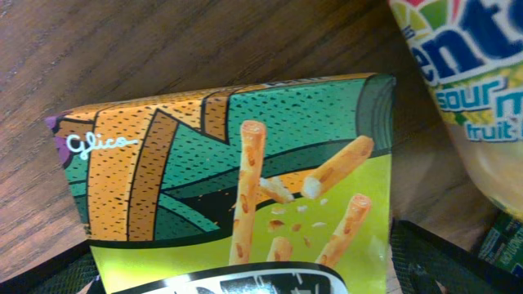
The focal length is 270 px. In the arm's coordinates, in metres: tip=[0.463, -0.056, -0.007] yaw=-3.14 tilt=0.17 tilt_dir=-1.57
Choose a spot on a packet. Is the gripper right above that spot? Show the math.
Packet: at (230, 178)
Going straight down, the gripper lands at: (258, 243)
Offset right in the image ≈ -0.007 m
Offset up in the image ≈ 0.033 m
Image right, in the arm's axes = (cos(yaw), sin(yaw)) = (cos(-3.14), sin(-3.14)) = (-1.000, -0.002)
Image up, in the arm's axes = (-sin(yaw), cos(yaw)) = (0.002, -1.000)
Move = offset right × image right + offset up × image up = -0.007 × (-1.000, -0.002) + 0.033 × (0.002, -1.000) = (0.007, -0.033) m
New position = tip + move = (0.463, -0.056) + (0.007, -0.033) = (0.470, -0.089) m
Length of the move = √(0.007² + (-0.033)²) = 0.034 m
Lined up (within 0.02 m)? 0.034 ≥ 0.02, so no
